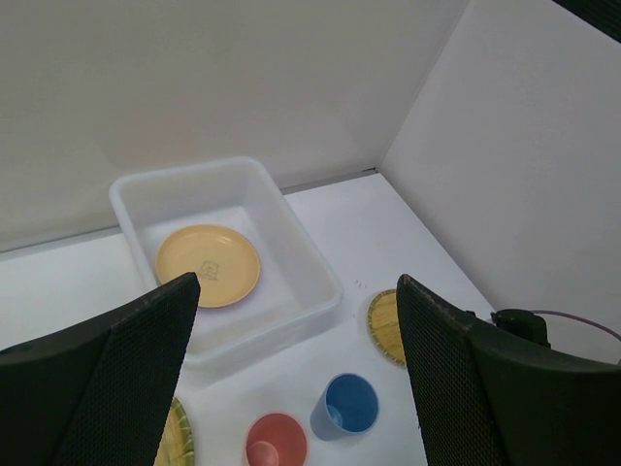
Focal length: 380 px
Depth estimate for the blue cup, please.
The blue cup sits about 62 cm away.

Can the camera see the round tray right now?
yes

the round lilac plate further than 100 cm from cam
No round lilac plate in view, so I can't say.

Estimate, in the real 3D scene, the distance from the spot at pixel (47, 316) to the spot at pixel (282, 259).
Around 43 cm, point to point.

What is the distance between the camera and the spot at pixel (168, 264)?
Its depth is about 73 cm.

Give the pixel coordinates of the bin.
(325, 291)

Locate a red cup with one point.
(276, 452)

